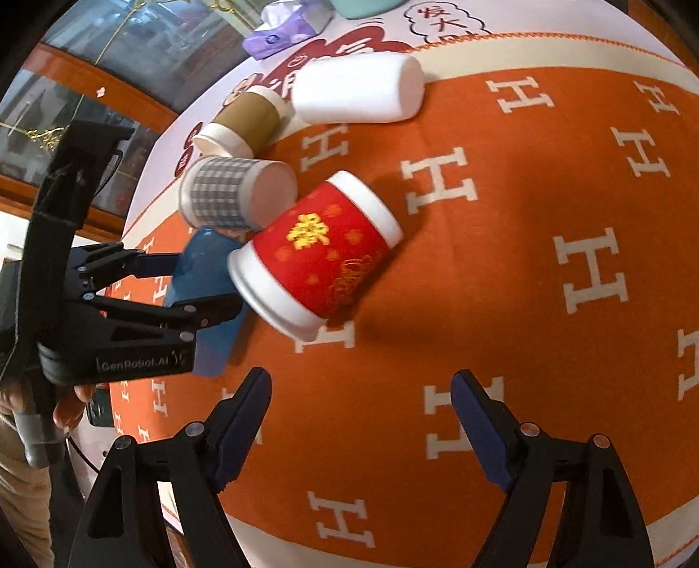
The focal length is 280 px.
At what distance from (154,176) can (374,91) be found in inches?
22.18

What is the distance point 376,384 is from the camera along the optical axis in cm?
16.3

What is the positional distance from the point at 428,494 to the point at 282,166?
0.253 meters

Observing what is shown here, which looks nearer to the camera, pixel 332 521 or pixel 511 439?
pixel 511 439

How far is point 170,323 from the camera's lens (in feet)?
0.400

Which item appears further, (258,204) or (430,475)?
(258,204)

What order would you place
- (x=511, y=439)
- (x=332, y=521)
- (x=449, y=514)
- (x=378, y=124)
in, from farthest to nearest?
1. (x=378, y=124)
2. (x=332, y=521)
3. (x=449, y=514)
4. (x=511, y=439)

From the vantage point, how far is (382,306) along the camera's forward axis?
0.566 ft

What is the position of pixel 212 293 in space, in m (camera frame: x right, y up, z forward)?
(-0.101, -0.006, 0.186)

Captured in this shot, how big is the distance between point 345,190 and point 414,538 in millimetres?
223

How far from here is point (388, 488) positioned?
0.142 metres

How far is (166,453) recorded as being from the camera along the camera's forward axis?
59mm

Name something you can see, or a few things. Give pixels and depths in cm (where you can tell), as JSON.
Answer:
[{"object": "purple tissue pack", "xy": [284, 30]}, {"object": "red cup", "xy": [316, 255], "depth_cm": 13.3}]

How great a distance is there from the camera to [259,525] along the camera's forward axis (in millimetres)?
176

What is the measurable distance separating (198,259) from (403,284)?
147 millimetres

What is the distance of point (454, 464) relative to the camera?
0.129 m

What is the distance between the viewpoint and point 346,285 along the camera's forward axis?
0.147 meters

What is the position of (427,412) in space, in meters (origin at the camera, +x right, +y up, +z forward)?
(0.045, -0.075, 0.145)
